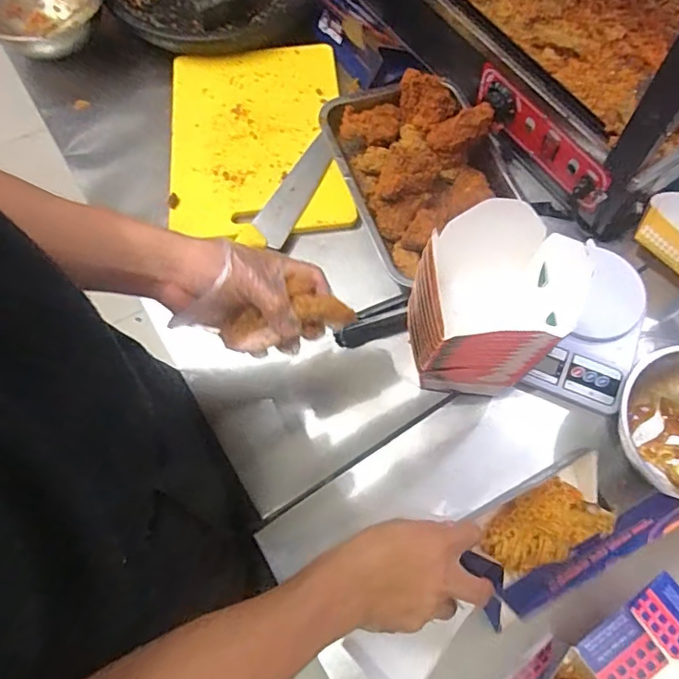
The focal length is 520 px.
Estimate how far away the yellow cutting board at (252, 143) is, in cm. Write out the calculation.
Endpoints: (253, 52), (253, 243)
Physical size ≈ 27.4 cm
Size in pixels = 243 - 52 = 191 px
Depth = focal length * physical size / size in pixels = 520 * 27.4 / 191 = 74.6 cm
